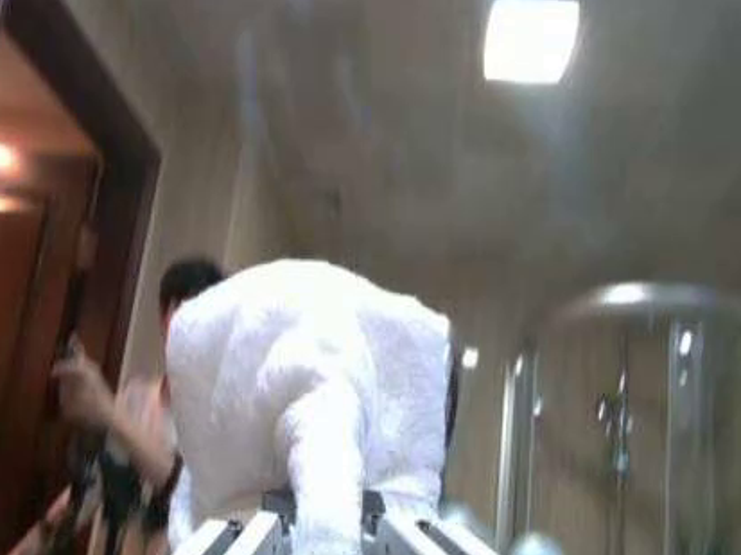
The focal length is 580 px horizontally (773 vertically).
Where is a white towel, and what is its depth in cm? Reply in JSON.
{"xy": [307, 370], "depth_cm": 20.7}
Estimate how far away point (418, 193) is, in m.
2.405
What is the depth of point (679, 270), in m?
2.487
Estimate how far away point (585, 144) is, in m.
1.949
